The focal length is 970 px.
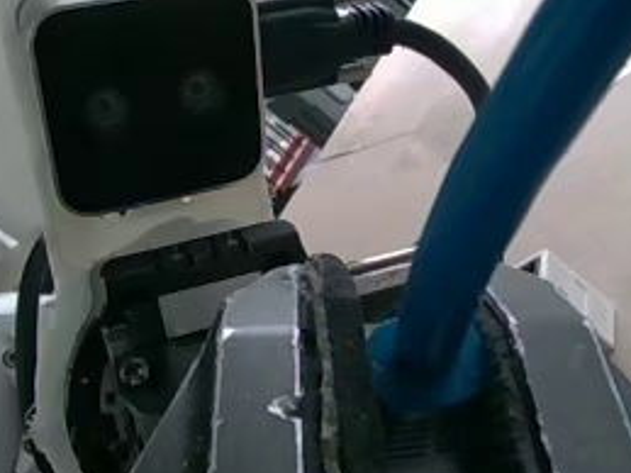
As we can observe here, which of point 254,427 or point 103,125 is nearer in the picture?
point 254,427

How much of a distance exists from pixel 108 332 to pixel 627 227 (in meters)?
0.22

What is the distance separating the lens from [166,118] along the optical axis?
0.18 metres

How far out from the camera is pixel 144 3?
0.555ft

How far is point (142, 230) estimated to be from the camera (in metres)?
0.19

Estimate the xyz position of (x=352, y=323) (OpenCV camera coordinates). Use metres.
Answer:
(0.003, 0.007, 0.080)

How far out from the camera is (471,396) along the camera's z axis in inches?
3.05

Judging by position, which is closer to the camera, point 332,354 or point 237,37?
point 332,354

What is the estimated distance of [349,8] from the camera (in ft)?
0.65

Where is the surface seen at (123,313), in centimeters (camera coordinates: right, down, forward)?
(-3.6, 1.4, 18.0)

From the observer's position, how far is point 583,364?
7.5 centimetres

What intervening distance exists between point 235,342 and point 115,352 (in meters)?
0.11

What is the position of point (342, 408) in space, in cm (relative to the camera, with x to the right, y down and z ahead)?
(0.2, 1.2, 7.1)

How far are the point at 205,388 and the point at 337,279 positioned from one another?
1.9cm

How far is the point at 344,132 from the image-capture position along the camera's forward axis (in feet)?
2.25

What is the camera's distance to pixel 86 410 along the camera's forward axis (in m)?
0.19

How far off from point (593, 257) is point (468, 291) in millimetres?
292

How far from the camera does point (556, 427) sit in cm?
6.9

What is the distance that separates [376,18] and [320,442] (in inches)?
5.62

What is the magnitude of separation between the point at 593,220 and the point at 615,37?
316 millimetres
